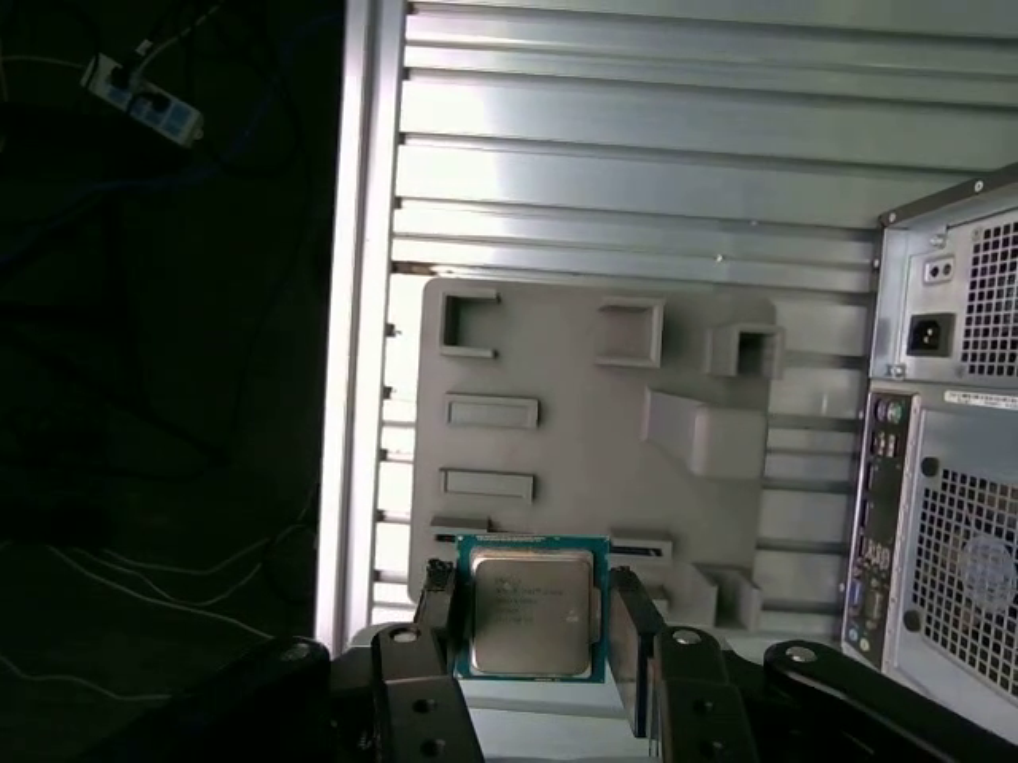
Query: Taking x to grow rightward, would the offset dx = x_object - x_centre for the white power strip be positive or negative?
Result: Negative
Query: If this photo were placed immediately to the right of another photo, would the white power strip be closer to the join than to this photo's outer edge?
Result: Yes
